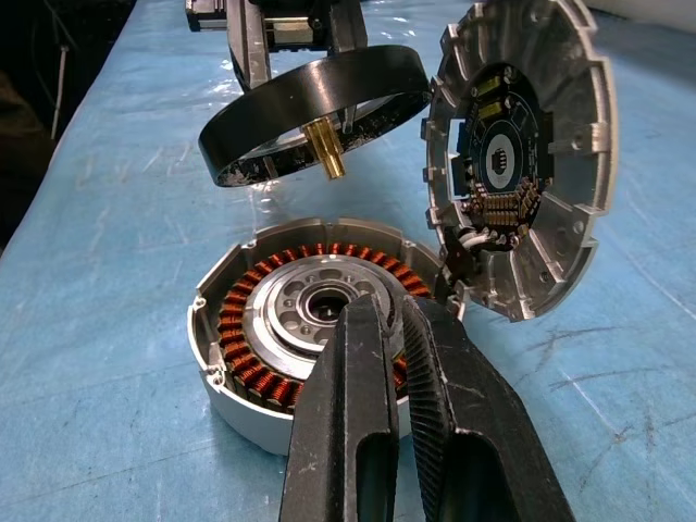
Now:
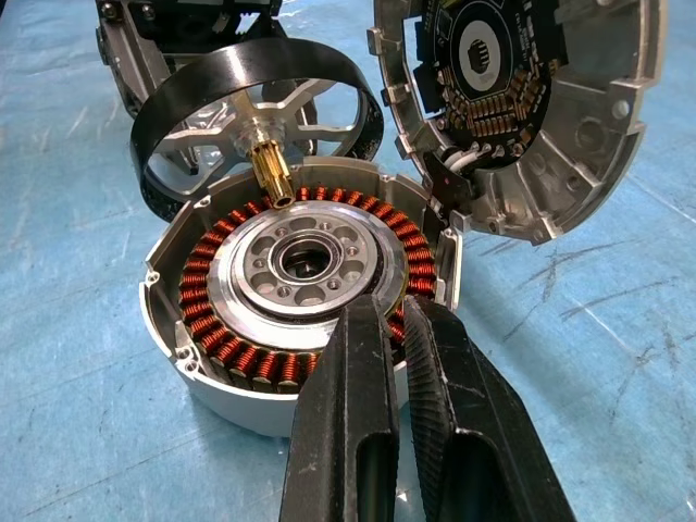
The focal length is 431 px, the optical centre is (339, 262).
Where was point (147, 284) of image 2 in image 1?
[194, 307]
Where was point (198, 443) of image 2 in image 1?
[211, 450]
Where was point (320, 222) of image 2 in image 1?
[345, 274]
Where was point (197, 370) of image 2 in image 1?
[222, 384]
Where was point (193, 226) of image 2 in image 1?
[238, 264]
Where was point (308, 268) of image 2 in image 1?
[330, 312]
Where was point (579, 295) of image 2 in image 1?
[570, 369]
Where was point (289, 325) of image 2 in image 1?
[306, 359]
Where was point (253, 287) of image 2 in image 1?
[281, 323]
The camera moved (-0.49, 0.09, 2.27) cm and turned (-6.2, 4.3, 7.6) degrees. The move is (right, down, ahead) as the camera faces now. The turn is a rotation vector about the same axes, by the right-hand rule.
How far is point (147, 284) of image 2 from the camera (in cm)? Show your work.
In image 1: (194, 307)
Lens distortion: small
Corrected for the turn = (194, 307) rotated by (6.2, -4.3, -7.6) degrees = (163, 282)
Disparity in x = 163 - 147 = 16 px
Pixels from centre = 163 - 339 = -176 px
Depth = (focal length * move right - pixels from centre * move ahead) / disparity = (431 * (-0.49) - (-176) * 2.27) / 16 = (-211.19 - (-399.52)) / 16 = 188.33 / 16 = 11.8 cm
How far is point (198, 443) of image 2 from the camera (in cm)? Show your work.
In image 1: (211, 450)
Lens distortion: small
Corrected for the turn = (211, 450) rotated by (6.2, -4.3, -7.6) degrees = (204, 417)
Disparity in y = 417 - 443 = -26 px
Pixels from centre = 417 - 262 = 155 px
Depth = (focal length * move down - pixels from centre * move ahead) / disparity = (431 * 0.09 - 155 * 2.27) / (-26) = (38.79 - 351.85) / (-26) = -313.06 / (-26) = 12.0 cm
